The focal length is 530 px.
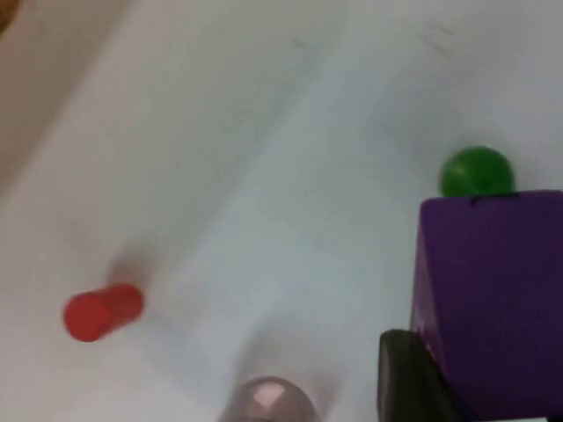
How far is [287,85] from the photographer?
1.232 ft

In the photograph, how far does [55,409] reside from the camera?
1.236 ft

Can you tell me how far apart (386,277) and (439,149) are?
95mm

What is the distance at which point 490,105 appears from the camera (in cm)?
36.9

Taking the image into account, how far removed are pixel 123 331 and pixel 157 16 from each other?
0.223 meters

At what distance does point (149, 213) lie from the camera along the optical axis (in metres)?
0.378

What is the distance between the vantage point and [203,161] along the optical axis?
0.377 m

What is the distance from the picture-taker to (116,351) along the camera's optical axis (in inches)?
14.80

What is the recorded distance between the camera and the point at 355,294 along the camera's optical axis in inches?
14.54

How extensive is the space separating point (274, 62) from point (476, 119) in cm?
14.4

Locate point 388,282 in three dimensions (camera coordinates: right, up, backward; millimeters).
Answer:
(74, -39, -368)

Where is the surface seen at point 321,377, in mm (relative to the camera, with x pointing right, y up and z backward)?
(28, -104, -369)

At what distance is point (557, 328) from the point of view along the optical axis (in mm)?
106

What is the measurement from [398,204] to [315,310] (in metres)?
0.093

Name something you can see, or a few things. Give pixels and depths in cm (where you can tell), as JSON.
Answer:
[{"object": "ball", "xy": [477, 172], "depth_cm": 34.0}, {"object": "purple block", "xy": [493, 289]}]
